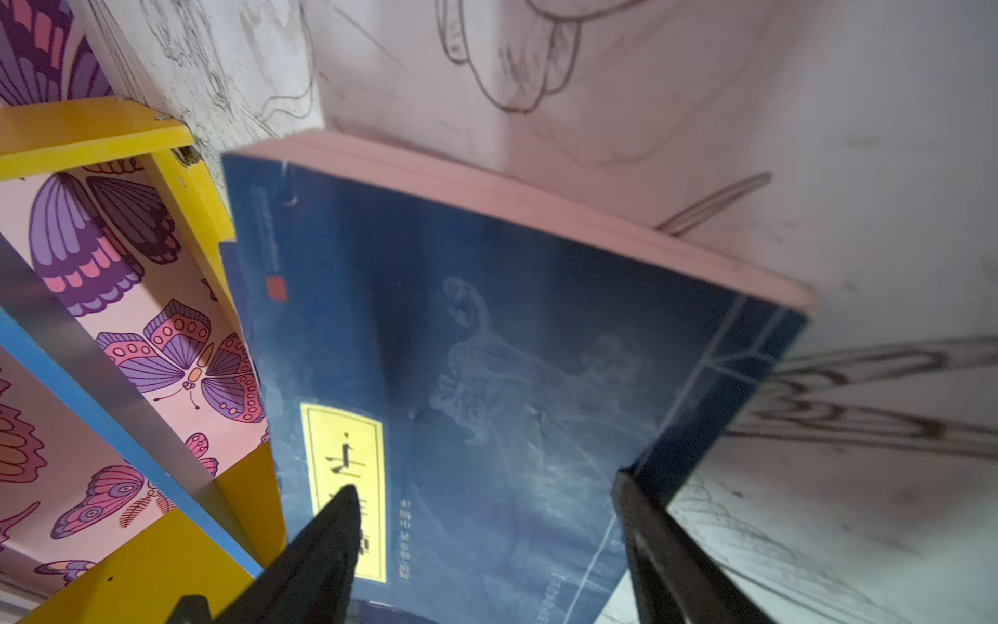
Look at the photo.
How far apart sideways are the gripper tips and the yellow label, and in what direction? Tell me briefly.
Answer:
Looks like 4.9cm to the left.
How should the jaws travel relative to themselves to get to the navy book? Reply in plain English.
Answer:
0.3cm to the right, 3.9cm up and 1.2cm forward in the hand's frame.
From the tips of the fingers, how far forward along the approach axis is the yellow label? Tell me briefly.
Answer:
About 2.8cm along the axis.
